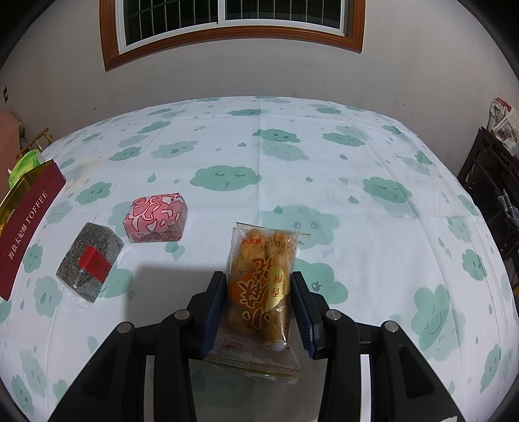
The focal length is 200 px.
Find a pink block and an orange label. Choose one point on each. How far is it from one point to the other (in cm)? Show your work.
Pink block: pixel (157, 217), depth: about 13.3 cm
Orange label: pixel (263, 286), depth: about 10.1 cm
Difference in the image plane: about 8.5 cm
Depth difference = 13.3 - 10.1 = 3.2 cm
Distance = sqrt(difference in the image plane^2 + depth difference^2) = sqrt(8.5^2 + 3.2^2) = 9.1 cm
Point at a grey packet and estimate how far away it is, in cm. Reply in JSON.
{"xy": [96, 236], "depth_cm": 11.8}
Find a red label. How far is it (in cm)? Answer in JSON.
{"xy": [92, 261], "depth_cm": 10.8}
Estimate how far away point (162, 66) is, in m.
0.77
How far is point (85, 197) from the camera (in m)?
0.19
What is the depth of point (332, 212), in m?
0.17
